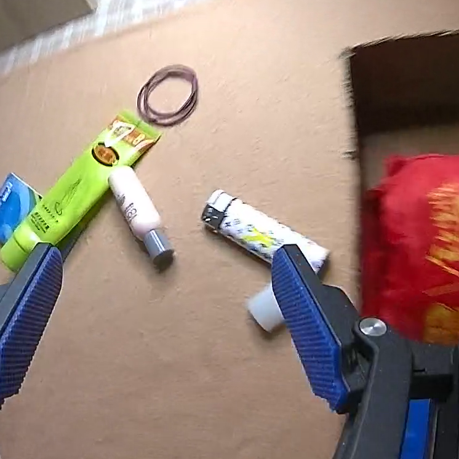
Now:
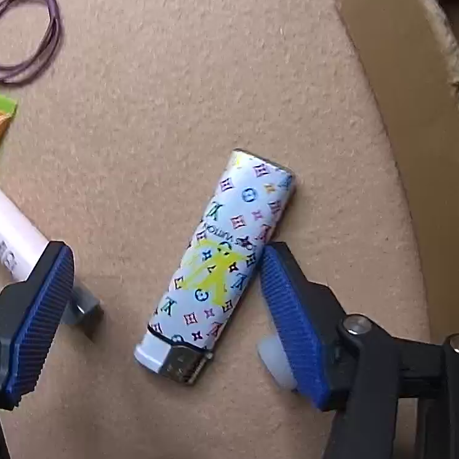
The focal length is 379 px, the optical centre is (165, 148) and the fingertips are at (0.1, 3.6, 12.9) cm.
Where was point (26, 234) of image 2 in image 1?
[145, 205]
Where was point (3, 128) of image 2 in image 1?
[149, 146]
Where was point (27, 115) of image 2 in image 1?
[165, 143]
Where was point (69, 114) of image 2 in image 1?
[189, 147]
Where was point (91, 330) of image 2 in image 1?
[163, 268]
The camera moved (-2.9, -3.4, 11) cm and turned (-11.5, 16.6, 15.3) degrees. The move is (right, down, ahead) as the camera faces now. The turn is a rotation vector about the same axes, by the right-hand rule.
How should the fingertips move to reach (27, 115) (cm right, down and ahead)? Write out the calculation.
In image 1: (165, 143)
Lens distortion: small
With the camera's turn undone = (165, 143) rotated by (11.5, -16.6, -15.3) degrees = (40, 80)
Parallax in y = 80 - 115 = -35 px
Pixels from centre = 80 - 148 = -68 px
Depth = (focal length * move down - pixels from centre * move ahead) / parallax = (379 * (-3.4) - (-68) * 11) / (-35) = (-1288.6 - (-748)) / (-35) = -540.6 / (-35) = 15.4 cm
Right of the camera ~ -5.9 cm
Down from the camera ~ -1.4 cm
From the fingertips = (right, down, depth) - fingertips = (-5.9, -1.4, 15.4) - (0.1, 3.6, 12.9) = (-6.0, -5.0, 2.5) cm
Would the fingertips close on that exact spot? no
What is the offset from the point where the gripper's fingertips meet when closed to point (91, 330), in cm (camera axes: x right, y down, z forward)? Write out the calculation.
In image 1: (163, 268)
Lens distortion: too large to triangulate
Depth by eye ~ 13.8 cm
Right of the camera ~ -3.0 cm
Down from the camera ~ 7.3 cm
From the fingertips = (right, down, depth) - fingertips = (-3.0, 7.3, 13.8) - (0.1, 3.6, 12.9) = (-3.1, 3.7, 0.9) cm
Would the fingertips close on that exact spot? no
